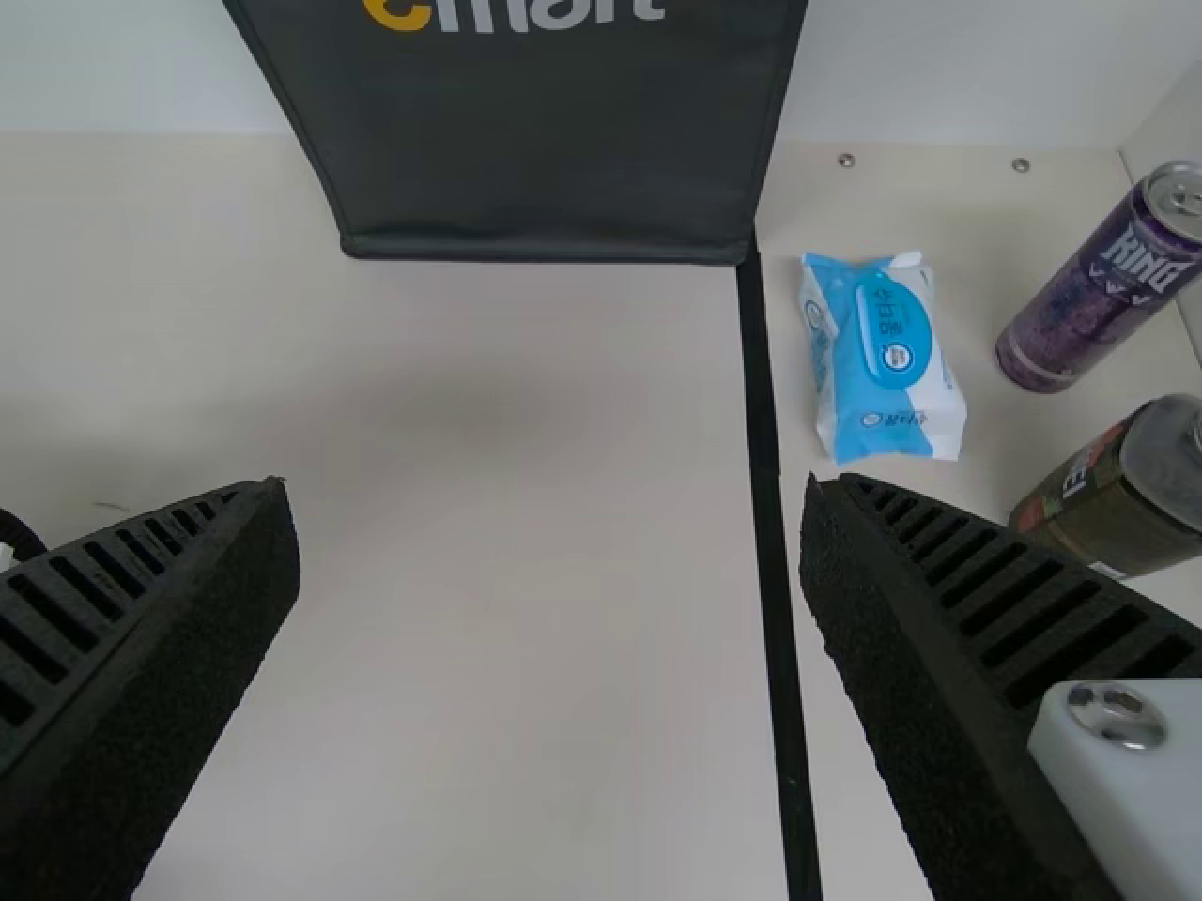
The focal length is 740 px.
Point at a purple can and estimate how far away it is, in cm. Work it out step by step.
Location: (1140, 254)
Edges: (1080, 249), (1150, 314)
Apparent size = √((1150 - 1080)² + (314 - 249)²) = 96 px
Real size ≈ 5.2 cm
Depth = focal length × real size / apparent size = 740 × 5.2 / 96 = 40.1 cm
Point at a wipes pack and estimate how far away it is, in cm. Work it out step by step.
Location: (891, 398)
Edges: (814, 366), (939, 349)
Apparent size = √((939 - 814)² + (366 - 349)²) = 126 px
Real size ≈ 7.5 cm
Depth = focal length × real size / apparent size = 740 × 7.5 / 126 = 44.0 cm
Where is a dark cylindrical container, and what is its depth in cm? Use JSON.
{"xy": [1120, 507], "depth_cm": 35.3}
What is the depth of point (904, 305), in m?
0.457
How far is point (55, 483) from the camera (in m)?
0.465
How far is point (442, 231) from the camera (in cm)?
52.5
